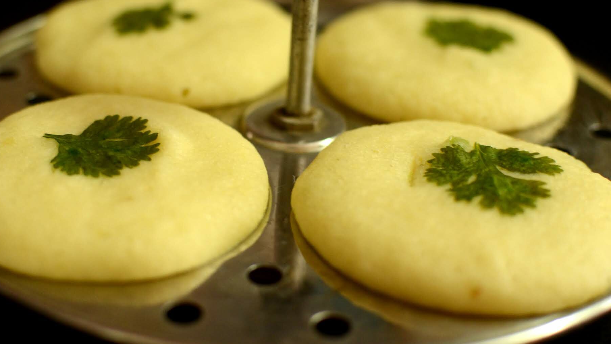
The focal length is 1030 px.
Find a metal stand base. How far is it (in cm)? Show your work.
Pixel: (291, 128)
Edges: (242, 124), (343, 131)
Apparent size = √((343 - 242)² + (131 - 124)²) = 101 px
True size ≈ 2.8 cm
Depth = focal length · true size / apparent size = 1030 · 2.8 / 101 = 28.6 cm
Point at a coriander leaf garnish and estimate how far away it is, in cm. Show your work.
Pixel: (488, 174)
Edges: (428, 162), (560, 172)
Apparent size = √((560 - 428)² + (172 - 162)²) = 132 px
True size ≈ 3.2 cm
Depth = focal length · true size / apparent size = 1030 · 3.2 / 132 = 25.0 cm
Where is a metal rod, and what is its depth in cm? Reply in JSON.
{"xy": [304, 28], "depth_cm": 27.0}
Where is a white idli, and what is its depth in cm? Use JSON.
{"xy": [105, 208], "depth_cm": 23.7}
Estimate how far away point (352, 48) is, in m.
0.311
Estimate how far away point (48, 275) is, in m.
0.230
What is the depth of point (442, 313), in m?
0.228
